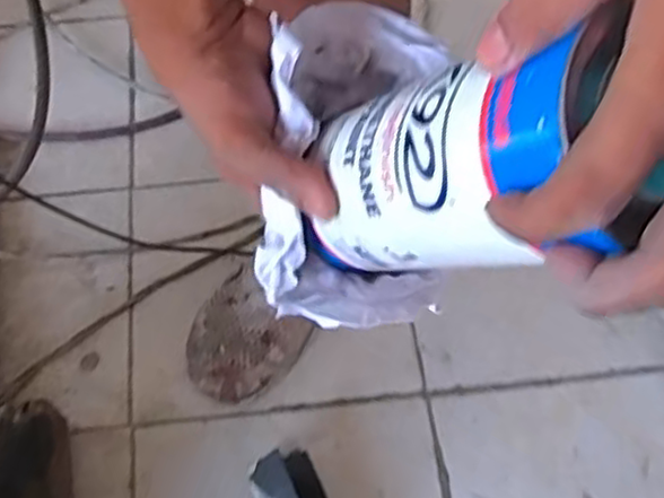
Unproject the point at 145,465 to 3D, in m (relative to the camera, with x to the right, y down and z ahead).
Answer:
(-0.186, 0.216, 0.775)

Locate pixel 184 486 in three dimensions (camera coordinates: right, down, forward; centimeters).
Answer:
(-14.4, 23.2, 76.0)

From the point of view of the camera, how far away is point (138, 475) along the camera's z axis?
0.769m

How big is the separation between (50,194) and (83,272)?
0.389 ft

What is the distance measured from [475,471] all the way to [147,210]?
484 millimetres

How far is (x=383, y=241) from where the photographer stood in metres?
0.343

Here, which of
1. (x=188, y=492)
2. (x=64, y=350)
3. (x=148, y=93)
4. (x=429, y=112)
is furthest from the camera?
(x=148, y=93)

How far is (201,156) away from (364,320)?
2.067 feet

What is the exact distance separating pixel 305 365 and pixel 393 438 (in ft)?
0.393

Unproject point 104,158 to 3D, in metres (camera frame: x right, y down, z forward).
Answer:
(-0.283, -0.111, 0.985)

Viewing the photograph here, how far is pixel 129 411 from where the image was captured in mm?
808

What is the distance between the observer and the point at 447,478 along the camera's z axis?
0.773 meters

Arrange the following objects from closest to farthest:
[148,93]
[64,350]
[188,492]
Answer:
1. [188,492]
2. [64,350]
3. [148,93]

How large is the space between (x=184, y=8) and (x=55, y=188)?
63.0cm

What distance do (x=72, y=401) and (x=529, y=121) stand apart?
681mm

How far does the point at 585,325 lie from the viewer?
85.9 centimetres

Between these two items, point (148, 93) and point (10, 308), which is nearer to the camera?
point (10, 308)

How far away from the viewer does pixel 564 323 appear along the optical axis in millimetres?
862

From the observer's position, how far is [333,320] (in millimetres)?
401

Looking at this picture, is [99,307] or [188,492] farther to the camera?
[99,307]

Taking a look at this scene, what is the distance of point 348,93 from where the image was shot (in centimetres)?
42.5

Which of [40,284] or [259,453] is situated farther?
[40,284]

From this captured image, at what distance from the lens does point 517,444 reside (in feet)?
2.603
